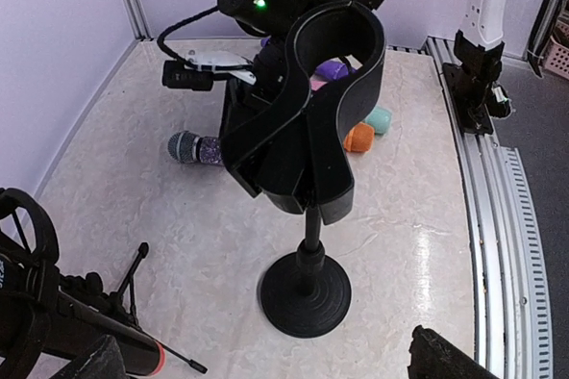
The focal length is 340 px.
how far forward must the claw go to be level with the microphone near (187, 148)
a: 82.5 centimetres
b: 168.7 centimetres
c: 40.3 centimetres
Answer: c: 40.3 centimetres
do i go right to grab the microphone near (187, 148)?
a: No
b: Yes
Answer: a: No
